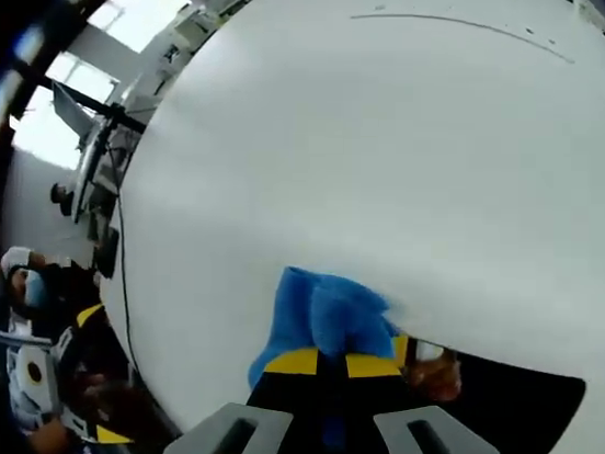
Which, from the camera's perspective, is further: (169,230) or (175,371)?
(169,230)

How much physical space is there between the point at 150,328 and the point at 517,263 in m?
0.373

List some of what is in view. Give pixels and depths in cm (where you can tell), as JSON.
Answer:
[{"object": "cloth", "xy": [324, 318], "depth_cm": 9.9}, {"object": "mirror", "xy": [505, 411]}]

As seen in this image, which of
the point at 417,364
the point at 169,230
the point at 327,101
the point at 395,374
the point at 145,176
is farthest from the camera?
the point at 145,176

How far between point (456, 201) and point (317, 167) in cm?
10.0

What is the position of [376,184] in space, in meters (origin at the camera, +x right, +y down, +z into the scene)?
(0.048, -0.028, 0.144)

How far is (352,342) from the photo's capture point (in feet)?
0.314

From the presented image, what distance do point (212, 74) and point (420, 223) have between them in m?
0.413

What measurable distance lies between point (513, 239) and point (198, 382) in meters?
0.287

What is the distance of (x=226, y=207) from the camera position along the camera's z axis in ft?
0.665

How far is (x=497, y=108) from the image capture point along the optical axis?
0.112 metres

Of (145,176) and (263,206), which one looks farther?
(145,176)

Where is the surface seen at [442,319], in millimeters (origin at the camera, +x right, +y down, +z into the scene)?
(78, 51, 106)

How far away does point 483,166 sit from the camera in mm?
113

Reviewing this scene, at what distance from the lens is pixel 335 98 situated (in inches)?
7.04

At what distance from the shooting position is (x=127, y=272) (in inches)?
11.72

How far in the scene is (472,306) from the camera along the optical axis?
99 millimetres

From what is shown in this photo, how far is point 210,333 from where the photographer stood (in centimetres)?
17.9
